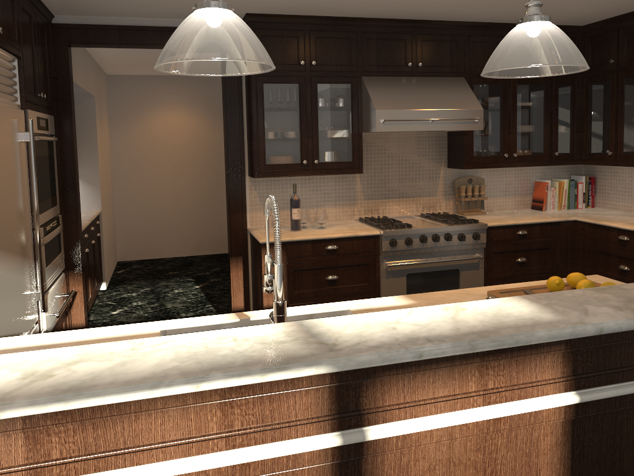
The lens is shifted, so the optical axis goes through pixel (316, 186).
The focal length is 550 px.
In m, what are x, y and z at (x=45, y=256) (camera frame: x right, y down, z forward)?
(-1.68, 0.44, 3.39)

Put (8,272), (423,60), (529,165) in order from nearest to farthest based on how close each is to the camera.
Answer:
(8,272) → (423,60) → (529,165)

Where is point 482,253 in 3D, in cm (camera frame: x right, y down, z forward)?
(135, 55, 447)

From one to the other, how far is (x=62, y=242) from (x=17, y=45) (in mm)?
1489

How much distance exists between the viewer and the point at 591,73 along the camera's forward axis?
4875 mm

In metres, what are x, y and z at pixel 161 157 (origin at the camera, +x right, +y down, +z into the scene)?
(-2.20, -0.41, 7.75)

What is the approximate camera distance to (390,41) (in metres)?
4.49

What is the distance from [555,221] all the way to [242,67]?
385 cm

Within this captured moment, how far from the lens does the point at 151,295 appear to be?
232 inches

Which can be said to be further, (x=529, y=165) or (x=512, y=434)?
(x=529, y=165)

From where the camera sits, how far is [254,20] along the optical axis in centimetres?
417

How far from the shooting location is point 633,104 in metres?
4.46

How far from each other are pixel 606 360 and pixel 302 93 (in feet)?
10.4

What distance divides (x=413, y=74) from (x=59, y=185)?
9.51 ft

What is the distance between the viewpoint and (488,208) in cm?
517

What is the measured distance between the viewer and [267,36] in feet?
13.8

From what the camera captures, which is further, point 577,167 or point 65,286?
point 577,167

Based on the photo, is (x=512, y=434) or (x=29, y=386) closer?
(x=29, y=386)

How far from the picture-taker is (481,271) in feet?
14.7

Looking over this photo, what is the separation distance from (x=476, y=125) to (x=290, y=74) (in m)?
1.55

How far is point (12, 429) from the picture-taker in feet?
3.71

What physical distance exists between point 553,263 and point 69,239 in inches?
156

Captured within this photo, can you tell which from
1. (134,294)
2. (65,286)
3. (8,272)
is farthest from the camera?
(134,294)
